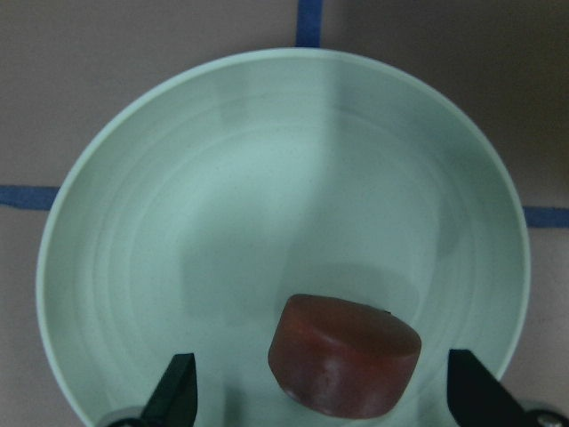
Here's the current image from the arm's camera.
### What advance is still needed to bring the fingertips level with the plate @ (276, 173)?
1.8 cm

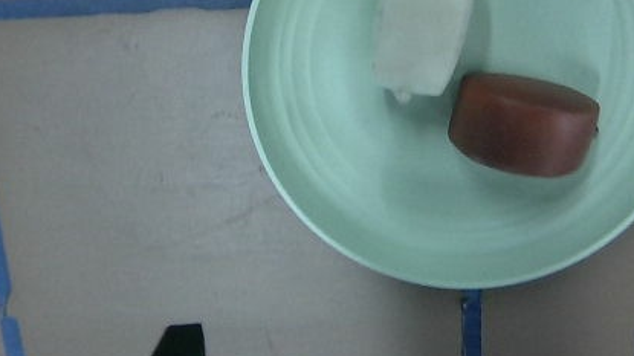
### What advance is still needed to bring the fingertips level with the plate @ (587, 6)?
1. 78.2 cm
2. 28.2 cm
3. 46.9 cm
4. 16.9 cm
4

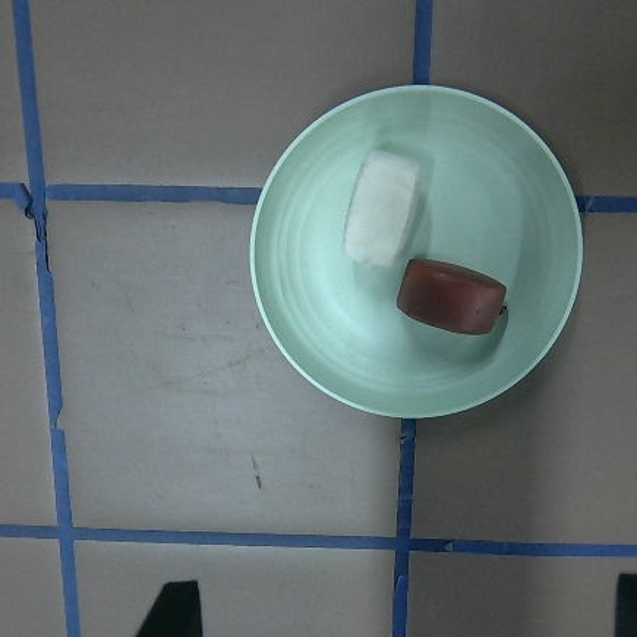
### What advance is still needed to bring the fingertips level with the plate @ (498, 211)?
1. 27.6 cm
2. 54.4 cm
1

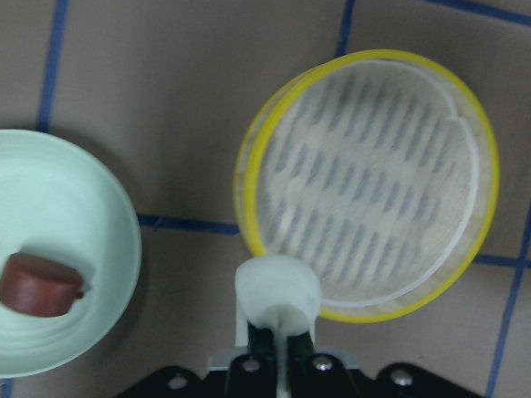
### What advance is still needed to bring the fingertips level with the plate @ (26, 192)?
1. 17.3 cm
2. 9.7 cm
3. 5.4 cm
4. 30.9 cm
1

